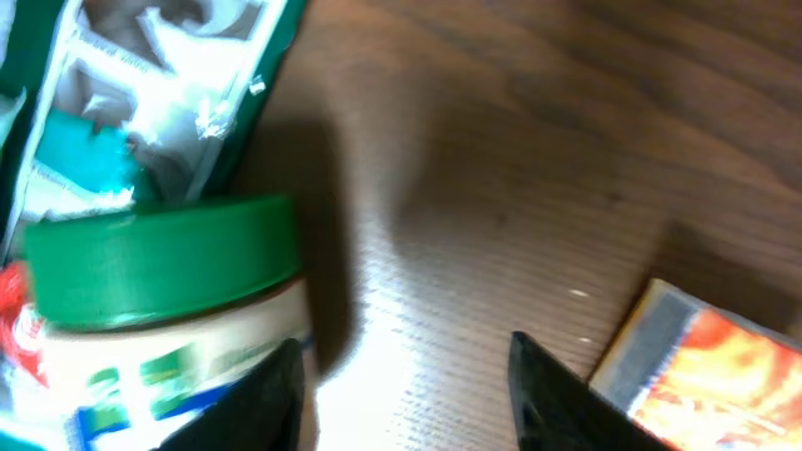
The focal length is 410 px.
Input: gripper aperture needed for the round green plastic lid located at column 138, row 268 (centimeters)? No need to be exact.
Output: around 3 cm
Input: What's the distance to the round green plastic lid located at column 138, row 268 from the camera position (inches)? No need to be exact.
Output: around 4 in
